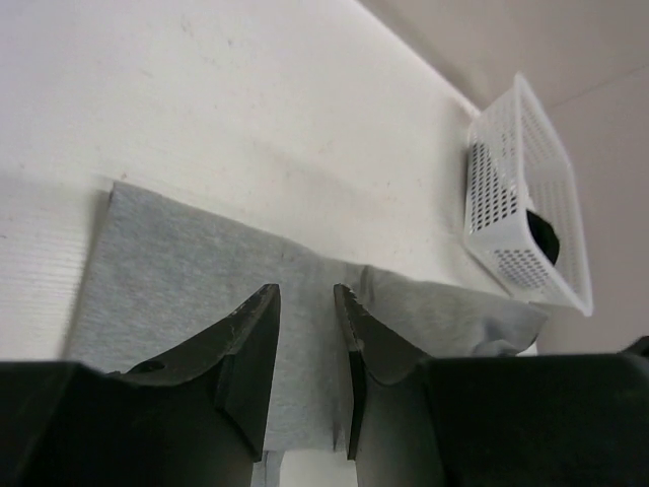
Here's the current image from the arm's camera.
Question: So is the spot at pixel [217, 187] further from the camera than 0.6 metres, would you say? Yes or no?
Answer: no

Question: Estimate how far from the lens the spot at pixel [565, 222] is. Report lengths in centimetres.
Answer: The range from the camera to the spot at pixel [565, 222] is 70.9 centimetres.

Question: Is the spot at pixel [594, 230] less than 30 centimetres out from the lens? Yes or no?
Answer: no

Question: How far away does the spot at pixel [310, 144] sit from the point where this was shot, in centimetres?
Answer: Seen from the camera, the spot at pixel [310, 144] lies at a depth of 40.0 centimetres.

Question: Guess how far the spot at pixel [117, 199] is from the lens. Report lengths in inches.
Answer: The spot at pixel [117, 199] is at a depth of 9.9 inches.

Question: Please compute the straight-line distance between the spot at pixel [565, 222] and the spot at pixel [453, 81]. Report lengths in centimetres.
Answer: The distance of the spot at pixel [565, 222] from the spot at pixel [453, 81] is about 32.6 centimetres.

